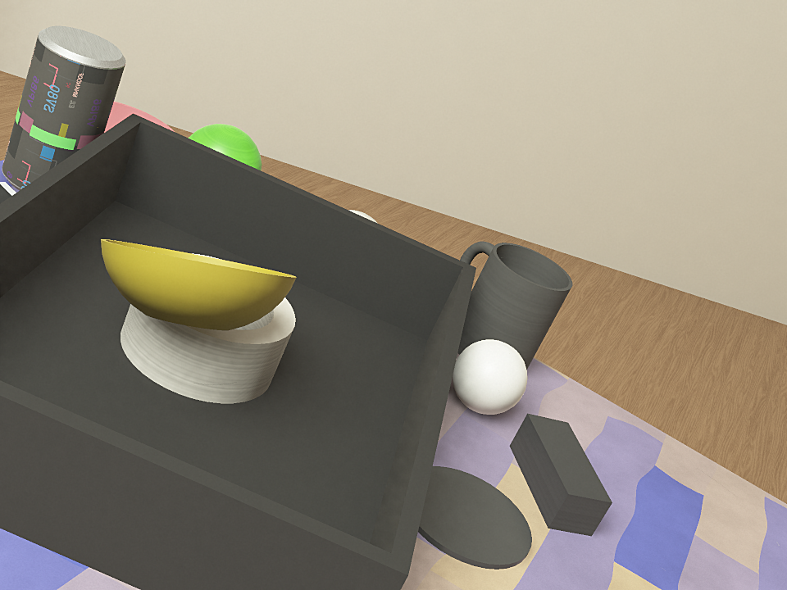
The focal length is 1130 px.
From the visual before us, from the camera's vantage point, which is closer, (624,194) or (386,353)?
(386,353)

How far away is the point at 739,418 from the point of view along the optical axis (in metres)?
3.32

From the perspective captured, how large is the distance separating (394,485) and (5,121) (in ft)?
8.80

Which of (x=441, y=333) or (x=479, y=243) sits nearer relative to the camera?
(x=441, y=333)

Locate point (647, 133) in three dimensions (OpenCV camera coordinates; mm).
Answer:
(845, -537, 3753)

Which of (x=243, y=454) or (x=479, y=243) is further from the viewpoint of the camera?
(x=479, y=243)

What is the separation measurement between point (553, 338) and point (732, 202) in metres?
1.07

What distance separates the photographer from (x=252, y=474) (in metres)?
0.68

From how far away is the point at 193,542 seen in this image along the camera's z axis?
21.72 inches

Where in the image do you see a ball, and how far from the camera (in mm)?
[489,377], 826 mm

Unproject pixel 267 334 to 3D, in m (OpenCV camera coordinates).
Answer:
(-0.082, 0.026, 0.731)

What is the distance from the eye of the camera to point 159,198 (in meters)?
0.91

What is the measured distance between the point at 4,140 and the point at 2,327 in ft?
7.97

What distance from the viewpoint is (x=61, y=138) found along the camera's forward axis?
0.85 m

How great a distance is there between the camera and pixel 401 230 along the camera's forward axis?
138.67 inches

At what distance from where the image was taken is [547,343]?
3.23m

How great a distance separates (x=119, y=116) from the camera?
1002 mm

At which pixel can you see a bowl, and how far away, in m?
(193, 286), 0.629 m

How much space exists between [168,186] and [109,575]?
1.340 feet
